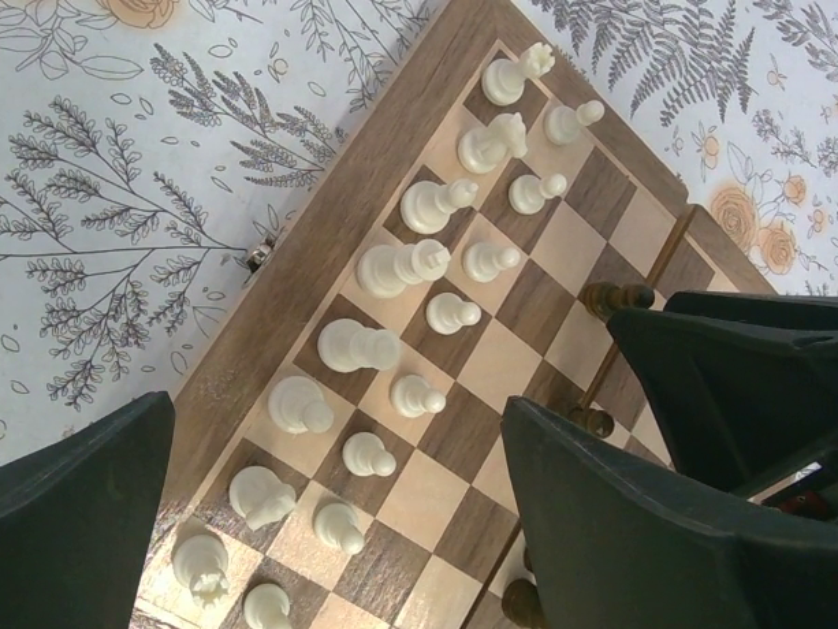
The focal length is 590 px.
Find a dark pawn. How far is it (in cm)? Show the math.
Pixel: (604, 297)
Edge pixels: (581, 301), (654, 301)
Apparent size = 654 - 581 = 73 px
Actual size ≈ 3.0 cm
Distance from the camera = focal length · actual size / apparent size = 590 · 3.0 / 73 = 24.2 cm
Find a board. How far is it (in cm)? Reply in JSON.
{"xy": [399, 600], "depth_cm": 22.4}
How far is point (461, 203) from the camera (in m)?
0.197
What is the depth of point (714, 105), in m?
0.319
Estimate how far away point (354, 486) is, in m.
0.217
